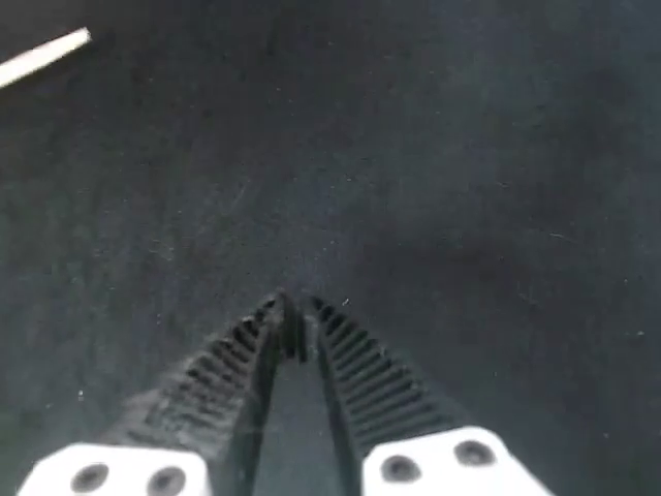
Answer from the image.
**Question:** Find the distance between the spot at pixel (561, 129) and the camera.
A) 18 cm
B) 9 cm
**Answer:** A) 18 cm

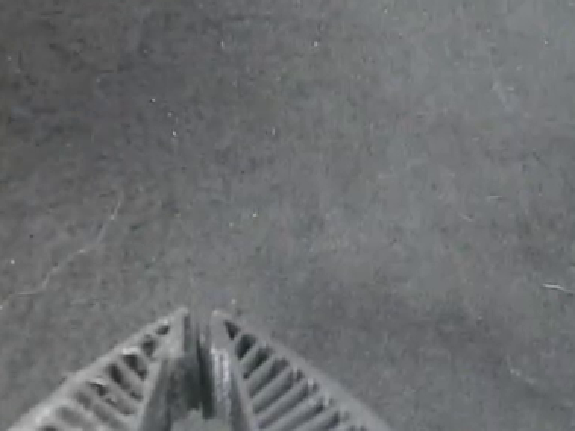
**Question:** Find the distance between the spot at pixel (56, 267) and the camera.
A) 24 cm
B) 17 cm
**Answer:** B) 17 cm

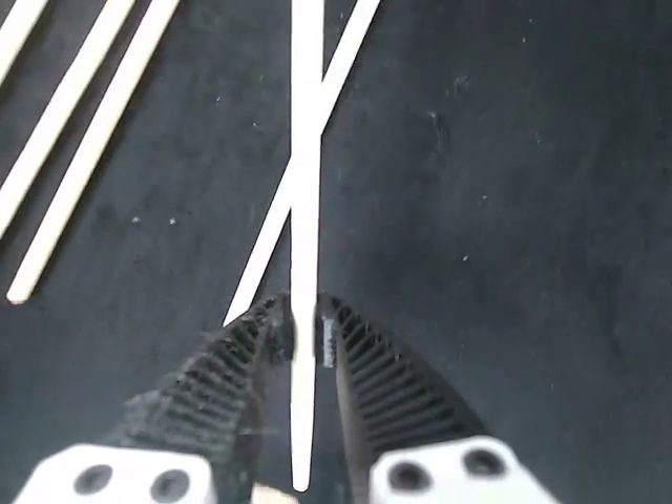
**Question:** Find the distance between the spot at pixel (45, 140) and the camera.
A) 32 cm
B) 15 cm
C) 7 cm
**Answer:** B) 15 cm

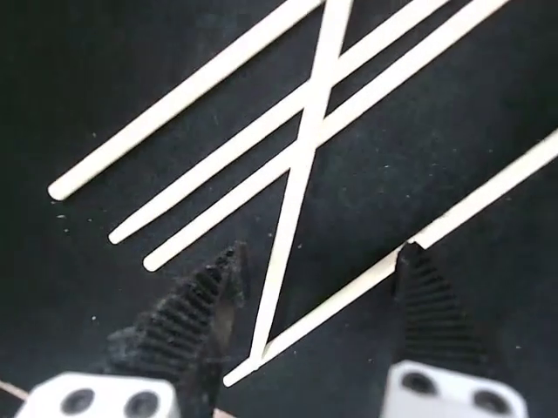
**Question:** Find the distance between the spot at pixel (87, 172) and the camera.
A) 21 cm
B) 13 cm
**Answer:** B) 13 cm

